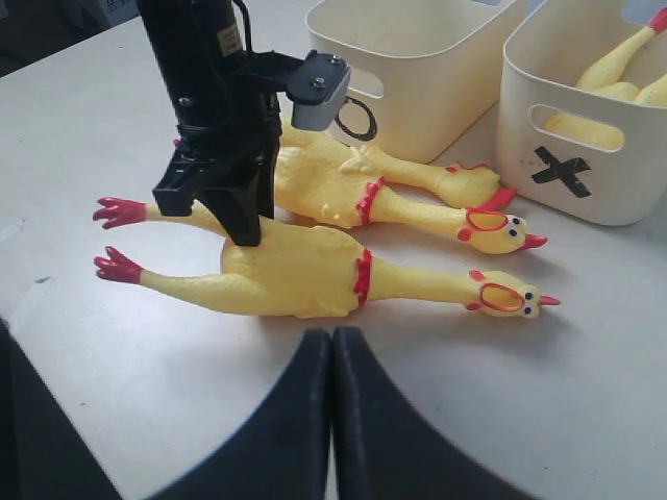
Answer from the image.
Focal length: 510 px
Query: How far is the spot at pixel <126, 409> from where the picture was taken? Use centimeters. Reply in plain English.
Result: The camera is 42.0 cm from the spot at pixel <126, 409>.
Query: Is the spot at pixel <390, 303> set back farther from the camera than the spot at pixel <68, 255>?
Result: no
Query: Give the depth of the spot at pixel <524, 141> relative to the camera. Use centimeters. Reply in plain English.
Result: That's 48.1 cm.
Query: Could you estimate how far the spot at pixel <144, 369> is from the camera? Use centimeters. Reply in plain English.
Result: It's about 44.4 cm away.
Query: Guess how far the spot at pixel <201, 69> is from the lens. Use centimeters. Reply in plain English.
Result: Around 30.5 cm.
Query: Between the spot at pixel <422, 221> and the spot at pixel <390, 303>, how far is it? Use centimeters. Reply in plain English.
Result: That's roughly 8.6 cm.
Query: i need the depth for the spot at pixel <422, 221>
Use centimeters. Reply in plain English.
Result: The camera is 48.7 cm from the spot at pixel <422, 221>.
